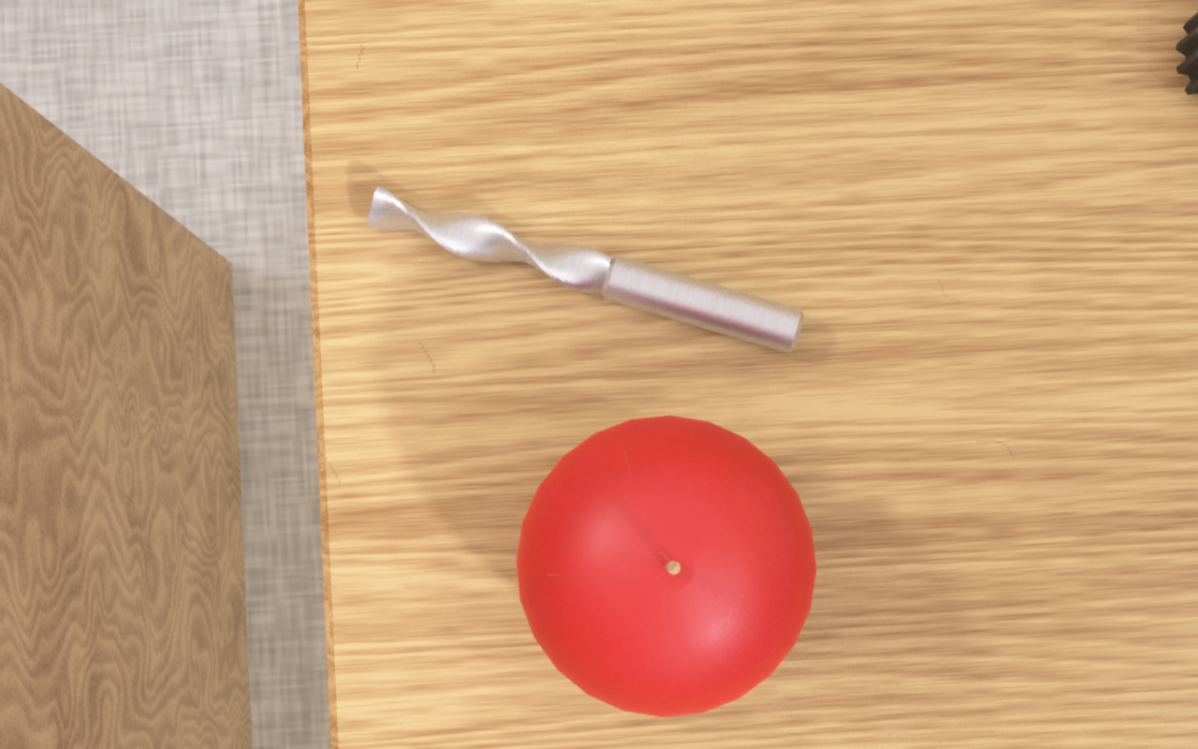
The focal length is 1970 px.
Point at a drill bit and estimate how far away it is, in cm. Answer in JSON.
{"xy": [602, 274], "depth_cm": 44.6}
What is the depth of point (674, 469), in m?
0.397
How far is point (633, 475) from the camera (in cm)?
39.7
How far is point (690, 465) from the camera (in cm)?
39.8
